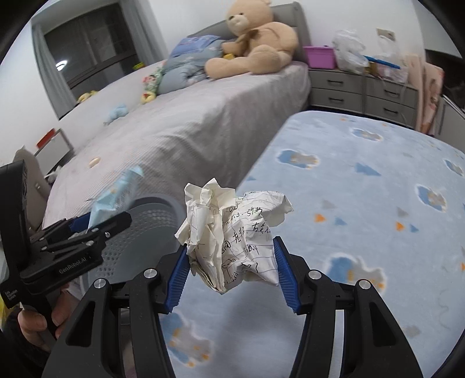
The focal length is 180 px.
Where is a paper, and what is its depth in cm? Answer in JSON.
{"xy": [225, 231], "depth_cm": 10.1}
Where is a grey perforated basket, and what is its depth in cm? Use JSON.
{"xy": [136, 249], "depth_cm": 39.8}
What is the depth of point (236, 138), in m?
0.668
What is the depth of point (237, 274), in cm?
9.4
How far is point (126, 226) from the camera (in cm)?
16.0
